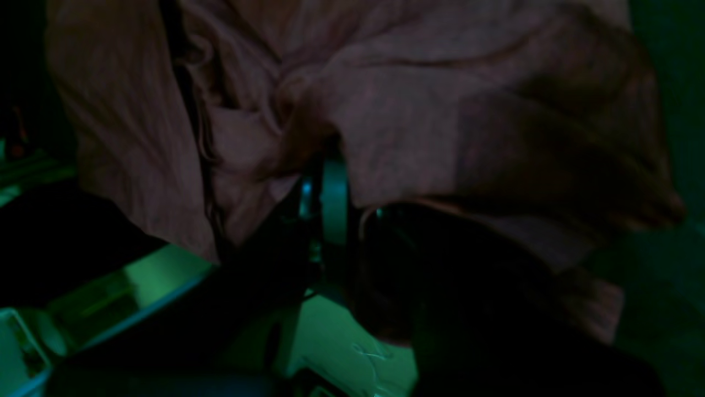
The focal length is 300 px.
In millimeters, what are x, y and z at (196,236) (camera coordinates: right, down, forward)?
(-119, 29, 228)

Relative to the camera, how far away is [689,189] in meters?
0.090

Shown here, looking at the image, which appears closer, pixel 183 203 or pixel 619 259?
pixel 619 259

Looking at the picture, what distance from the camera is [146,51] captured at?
0.616ft

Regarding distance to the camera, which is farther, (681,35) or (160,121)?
(160,121)

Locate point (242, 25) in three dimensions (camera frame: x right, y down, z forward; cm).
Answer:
(-5.7, -8.7, 15.2)

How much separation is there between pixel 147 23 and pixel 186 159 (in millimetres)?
82

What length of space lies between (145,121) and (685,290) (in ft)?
0.970

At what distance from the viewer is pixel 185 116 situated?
0.185 meters

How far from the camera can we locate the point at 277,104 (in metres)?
0.153

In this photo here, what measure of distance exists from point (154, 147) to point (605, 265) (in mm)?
266

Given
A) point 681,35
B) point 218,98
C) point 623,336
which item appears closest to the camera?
point 681,35

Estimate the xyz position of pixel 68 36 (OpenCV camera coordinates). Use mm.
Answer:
(-224, -127, 232)

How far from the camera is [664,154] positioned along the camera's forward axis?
8.7cm

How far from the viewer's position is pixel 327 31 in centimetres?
12.8

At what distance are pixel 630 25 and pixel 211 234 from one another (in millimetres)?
239

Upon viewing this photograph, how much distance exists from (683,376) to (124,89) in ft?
1.119

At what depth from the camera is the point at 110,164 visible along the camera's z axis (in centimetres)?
26.1

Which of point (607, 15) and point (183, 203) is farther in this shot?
point (183, 203)

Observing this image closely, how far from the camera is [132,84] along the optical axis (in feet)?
0.677

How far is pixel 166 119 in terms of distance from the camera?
196 mm

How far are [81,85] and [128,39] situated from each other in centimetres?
8.5

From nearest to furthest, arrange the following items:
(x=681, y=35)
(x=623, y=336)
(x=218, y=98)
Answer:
(x=681, y=35)
(x=623, y=336)
(x=218, y=98)
